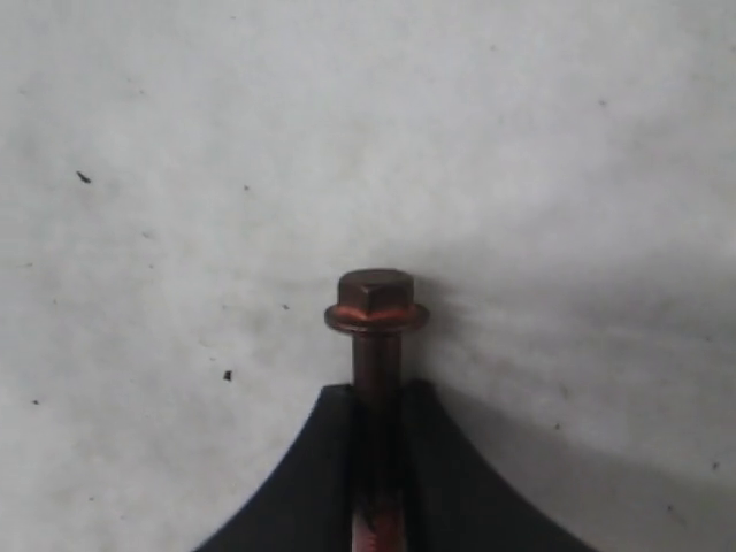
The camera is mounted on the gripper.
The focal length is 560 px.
Compute the depth of the spot at pixel column 699, row 449 in camera coordinates. In meters, please. Digits only.

0.106

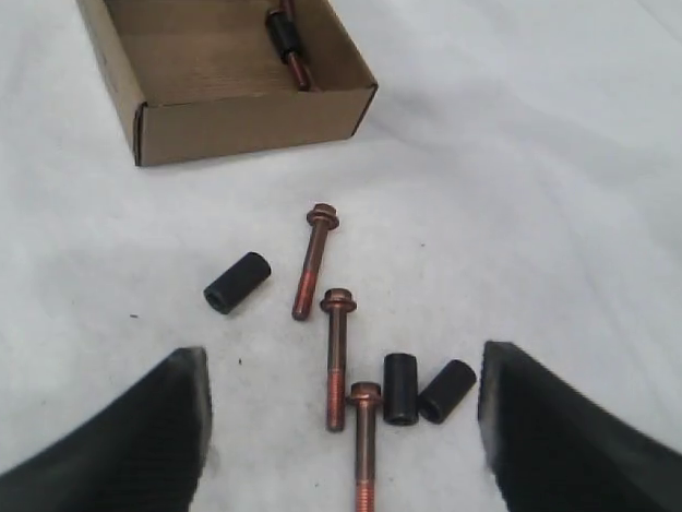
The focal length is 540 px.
Compute the depth of the spot at pixel column 25, row 435 in camera coordinates. In meters, please. Digits only.

0.226

